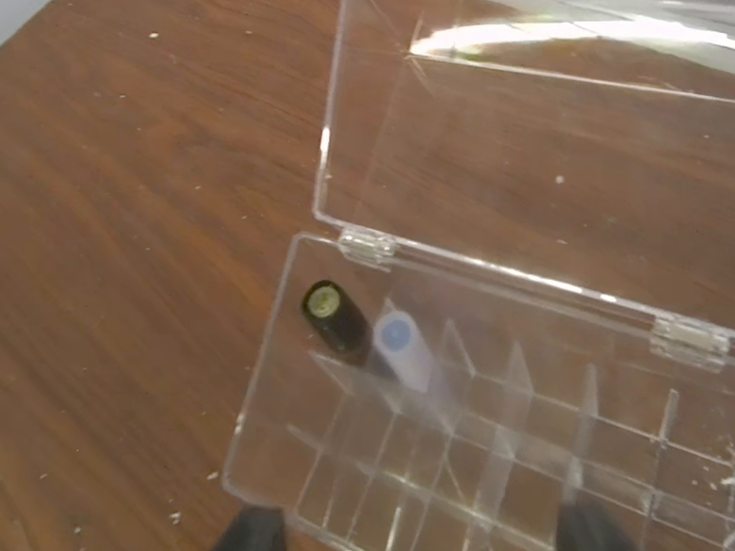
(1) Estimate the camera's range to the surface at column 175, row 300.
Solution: 395 mm
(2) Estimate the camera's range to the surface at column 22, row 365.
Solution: 407 mm
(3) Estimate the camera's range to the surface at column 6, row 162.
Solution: 508 mm
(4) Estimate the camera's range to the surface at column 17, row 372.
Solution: 407 mm
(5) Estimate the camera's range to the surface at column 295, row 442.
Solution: 331 mm
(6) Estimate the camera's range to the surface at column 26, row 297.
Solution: 433 mm
